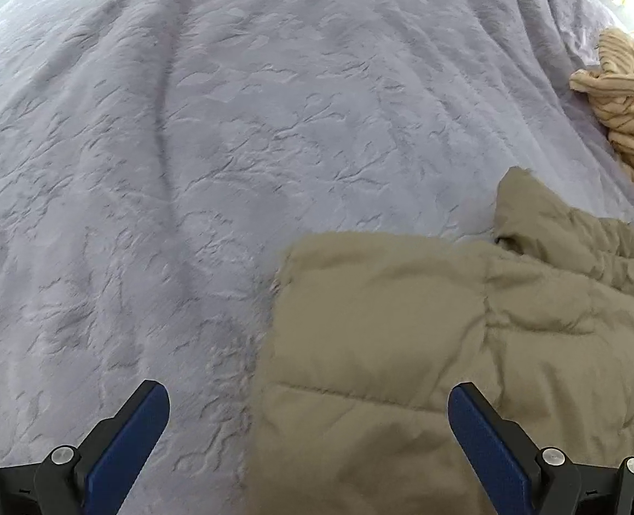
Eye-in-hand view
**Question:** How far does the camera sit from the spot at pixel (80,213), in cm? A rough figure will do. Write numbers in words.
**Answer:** Twenty centimetres.

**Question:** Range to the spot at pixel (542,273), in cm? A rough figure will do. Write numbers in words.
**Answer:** Twenty centimetres.

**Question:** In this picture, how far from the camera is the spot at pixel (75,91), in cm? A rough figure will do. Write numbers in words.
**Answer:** Twenty-three centimetres.

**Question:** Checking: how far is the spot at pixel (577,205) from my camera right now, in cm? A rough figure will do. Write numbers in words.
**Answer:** Thirty-two centimetres.

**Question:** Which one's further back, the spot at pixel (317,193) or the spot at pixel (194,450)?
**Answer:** The spot at pixel (317,193).

